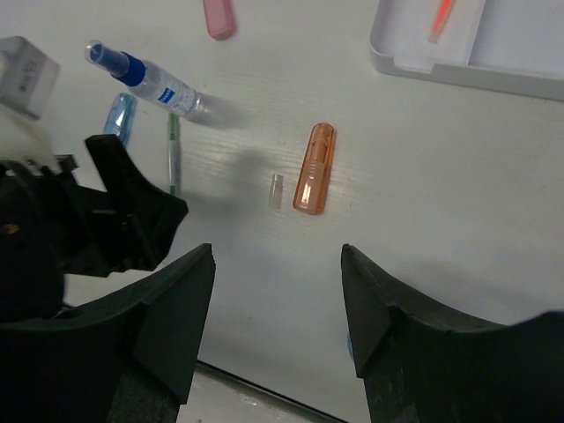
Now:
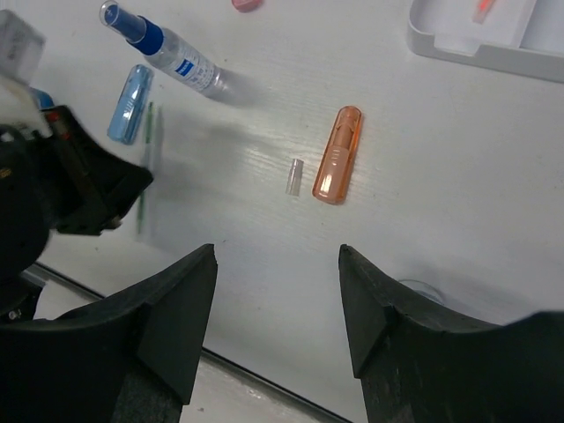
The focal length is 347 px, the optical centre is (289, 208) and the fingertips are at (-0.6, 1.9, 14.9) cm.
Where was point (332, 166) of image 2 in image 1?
[310, 179]
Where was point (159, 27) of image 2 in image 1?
[140, 61]
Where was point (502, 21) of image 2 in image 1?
[453, 41]
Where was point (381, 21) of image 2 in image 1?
[346, 44]
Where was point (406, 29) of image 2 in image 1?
[369, 51]
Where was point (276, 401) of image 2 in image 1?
[271, 406]
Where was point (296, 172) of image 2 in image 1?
[277, 187]
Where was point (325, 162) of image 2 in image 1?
[303, 176]
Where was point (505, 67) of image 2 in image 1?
[458, 81]
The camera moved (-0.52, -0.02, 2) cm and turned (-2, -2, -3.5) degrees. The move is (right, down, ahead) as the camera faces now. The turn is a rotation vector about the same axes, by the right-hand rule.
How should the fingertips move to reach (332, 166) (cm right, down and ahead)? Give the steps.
In image 1: (310, 179)
Lens distortion: small
Without the rotation = (310, 179) rotated by (2, 2, 3.5) degrees = (324, 168)
Parallax in x = 324 - 332 = -8 px, too small to triangulate
Depth ~ 29.6 cm
Right of the camera = (x - centre x) * depth / focal length = (332 - 289) * 29.6 / 347 = 3.7 cm
Down from the camera = (y - centre y) * depth / focal length = (166 - 208) * 29.6 / 347 = -3.6 cm
Offset = (right, down, depth) - fingertips = (3.7, -3.6, 29.6) - (-0.6, 1.9, 14.9) = (4.3, -5.5, 14.7) cm
If I closed now, would that point be between the fingertips? no
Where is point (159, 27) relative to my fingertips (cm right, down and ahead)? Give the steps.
In image 1: (140, 61)
Lens distortion: small
Without the rotation = (140, 61) rotated by (2, 2, 3.5) degrees = (161, 40)
Parallax in y = 40 - 27 = 13 px
Pixels from centre = 40 - 208 = -168 px
Depth = (focal length * move down - pixels from centre * move ahead) / parallax = (347 * (-0.02) - (-168) * 2) / 13 = (-6.94 - (-336)) / 13 = 329.06 / 13 = 25.3 cm
Right of the camera ~ -9.7 cm
Down from the camera ~ -13.4 cm
Offset = (right, down, depth) - fingertips = (-9.7, -13.4, 25.3) - (-0.6, 1.9, 14.9) = (-9.1, -15.3, 10.4) cm
If I closed now, would that point be between the fingertips? no
